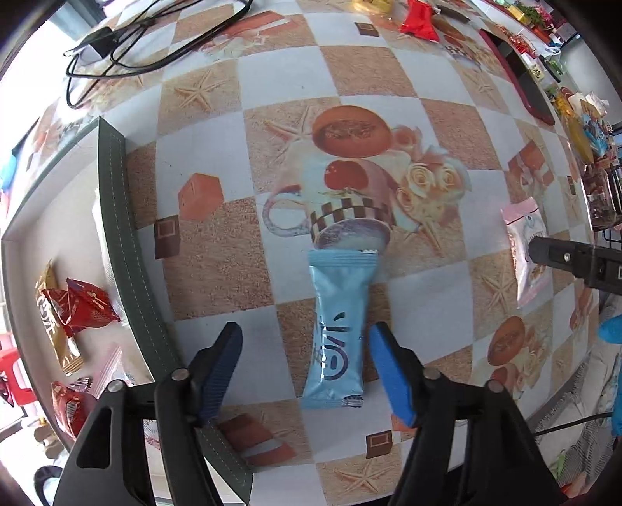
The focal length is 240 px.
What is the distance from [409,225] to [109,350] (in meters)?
0.294

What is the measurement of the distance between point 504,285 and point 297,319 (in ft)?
0.702

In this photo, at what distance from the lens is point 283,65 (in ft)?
0.574

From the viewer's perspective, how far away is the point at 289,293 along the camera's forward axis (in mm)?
175

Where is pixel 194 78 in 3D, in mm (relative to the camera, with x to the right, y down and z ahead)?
(-117, -196, 172)

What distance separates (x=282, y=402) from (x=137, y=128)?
0.298m

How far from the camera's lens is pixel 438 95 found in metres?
0.181

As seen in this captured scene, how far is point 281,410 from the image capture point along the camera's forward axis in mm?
176

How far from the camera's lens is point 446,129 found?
7.13 inches

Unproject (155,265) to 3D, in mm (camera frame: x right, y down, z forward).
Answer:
(-126, 0, 172)

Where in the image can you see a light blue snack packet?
[338,331]

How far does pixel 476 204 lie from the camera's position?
0.182m

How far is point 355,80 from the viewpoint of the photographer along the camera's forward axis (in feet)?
0.582

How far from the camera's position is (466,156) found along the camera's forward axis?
182 mm

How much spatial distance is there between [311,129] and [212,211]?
0.105m

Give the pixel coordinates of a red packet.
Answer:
[418,21]
